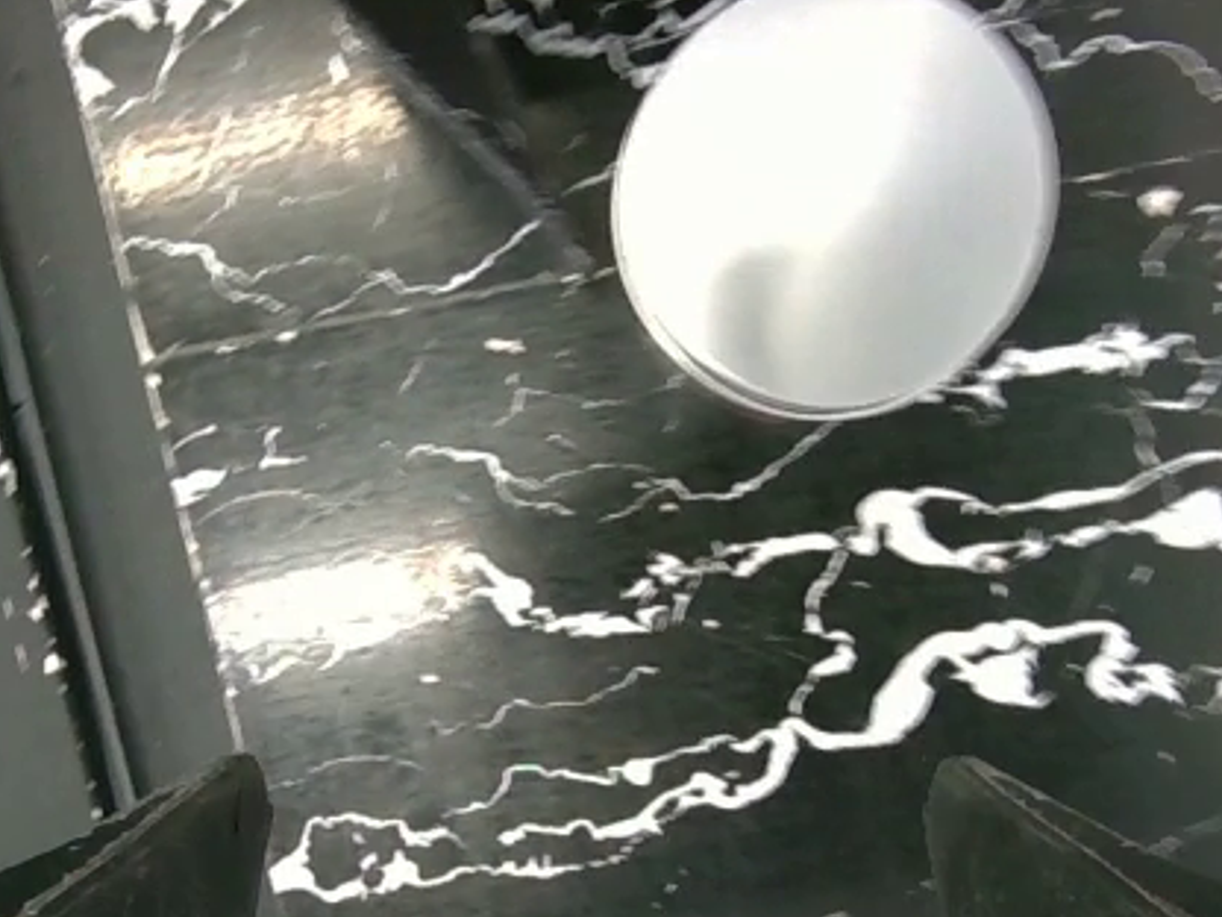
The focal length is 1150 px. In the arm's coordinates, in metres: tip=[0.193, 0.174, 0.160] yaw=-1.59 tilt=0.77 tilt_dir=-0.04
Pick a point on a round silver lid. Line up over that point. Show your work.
Round silver lid: pixel (835, 195)
Spot straight below the gripper: (591, 646)
Gap right in the image ≈ 0.047 m
Gap up in the image ≈ 0.094 m
Image right, in the arm's axes = (cos(yaw), sin(yaw)) = (cos(-1.59), sin(-1.59)) = (-0.019, -1.000)
Image up, in the arm's axes = (-sin(yaw), cos(yaw)) = (1.000, -0.019)
Move = gap right × image right + gap up × image up = 0.047 × (-0.019, -1.000) + 0.094 × (1.000, -0.019) = (0.093, -0.049) m
Goal = tip + move = (0.193, 0.174) + (0.093, -0.049) = (0.286, 0.125) m
Distance to move = √(0.093² + (-0.049)²) = 0.105 m
Lined up before moving (within 0.02 m)? 0.105 ≥ 0.02, so no
